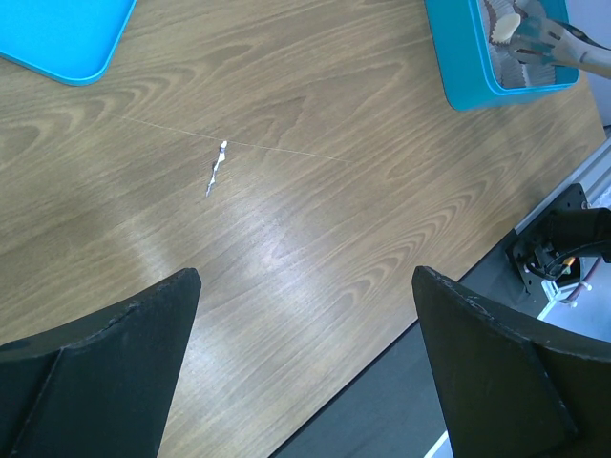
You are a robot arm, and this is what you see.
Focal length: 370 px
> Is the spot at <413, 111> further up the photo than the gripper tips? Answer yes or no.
Yes
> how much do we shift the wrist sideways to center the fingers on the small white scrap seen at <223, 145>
Left 6.6 centimeters
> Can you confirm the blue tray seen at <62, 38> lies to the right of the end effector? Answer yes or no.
No
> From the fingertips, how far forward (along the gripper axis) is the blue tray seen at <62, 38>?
17.9 centimeters
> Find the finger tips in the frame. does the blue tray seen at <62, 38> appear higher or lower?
Higher
